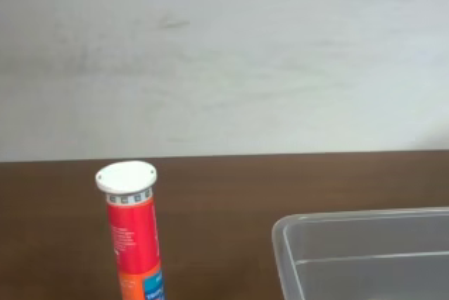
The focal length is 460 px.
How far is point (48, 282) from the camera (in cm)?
39.6
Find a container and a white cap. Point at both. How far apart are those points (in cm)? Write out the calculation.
Container: at (414, 285), depth ≈ 32.3 cm
White cap: at (124, 178), depth ≈ 26.3 cm
Gap across the image ≈ 20.3 cm
Depth gap = 32.3 − 26.3 = 6.0 cm
Total distance = √(gap across the image² + depth gap²) = √(20.3² + 6.0²) = 21.2 cm
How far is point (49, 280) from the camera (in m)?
0.398
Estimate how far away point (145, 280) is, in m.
0.293
